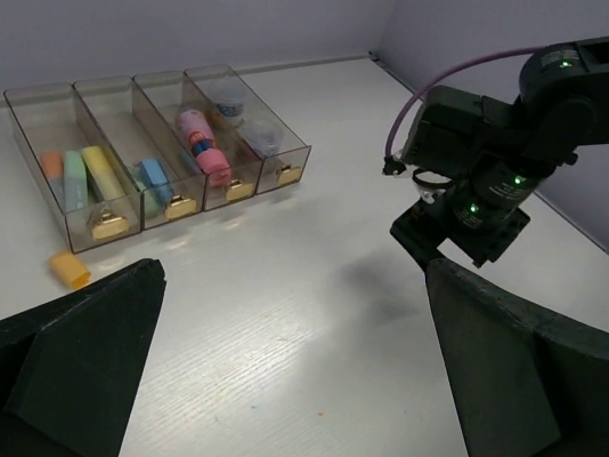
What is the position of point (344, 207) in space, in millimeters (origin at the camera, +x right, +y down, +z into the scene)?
(58, -30, 634)

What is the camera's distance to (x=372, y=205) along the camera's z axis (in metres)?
0.65

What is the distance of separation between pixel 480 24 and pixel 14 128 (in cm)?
80.0

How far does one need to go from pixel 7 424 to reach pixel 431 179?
0.42 m

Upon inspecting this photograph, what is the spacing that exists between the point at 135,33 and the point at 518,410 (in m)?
0.74

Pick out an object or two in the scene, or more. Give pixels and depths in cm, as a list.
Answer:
- orange cap [68, 270]: 44.3 cm
- table [297, 315]: 49.6 cm

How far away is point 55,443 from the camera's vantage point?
0.295 feet

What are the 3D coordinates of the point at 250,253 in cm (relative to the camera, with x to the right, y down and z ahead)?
(-6.5, 2.9, 53.7)

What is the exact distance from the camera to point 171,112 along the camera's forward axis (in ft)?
2.20

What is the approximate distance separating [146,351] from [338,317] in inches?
15.16

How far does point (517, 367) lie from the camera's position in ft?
0.29

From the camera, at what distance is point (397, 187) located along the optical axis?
27.38 inches

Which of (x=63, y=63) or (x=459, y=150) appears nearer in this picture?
(x=459, y=150)

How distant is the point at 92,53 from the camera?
65.8 cm

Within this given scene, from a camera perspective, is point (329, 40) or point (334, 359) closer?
point (334, 359)

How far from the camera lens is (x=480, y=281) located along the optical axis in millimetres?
116

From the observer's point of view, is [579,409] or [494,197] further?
[494,197]

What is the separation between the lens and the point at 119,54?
0.68 meters
